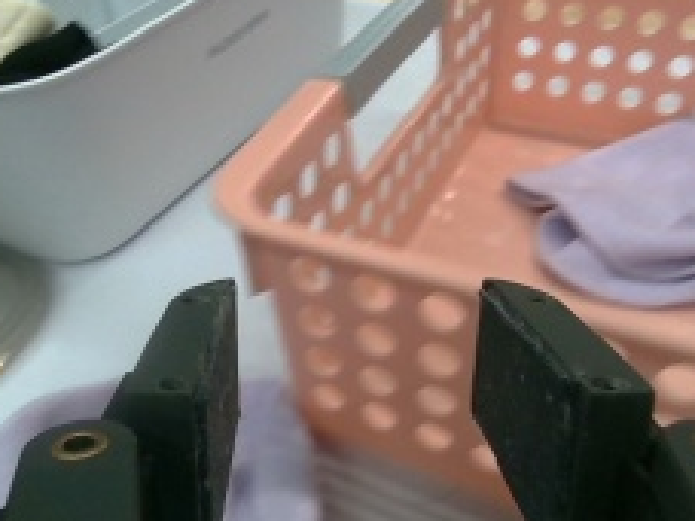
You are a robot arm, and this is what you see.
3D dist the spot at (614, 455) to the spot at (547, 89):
10.0 inches
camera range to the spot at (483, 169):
11.5 inches
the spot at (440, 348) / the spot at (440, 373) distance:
0.3 inches
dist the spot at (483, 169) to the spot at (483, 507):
6.2 inches
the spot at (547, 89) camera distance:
11.9 inches
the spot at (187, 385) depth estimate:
2.9 inches
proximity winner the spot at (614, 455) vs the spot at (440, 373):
the spot at (614, 455)
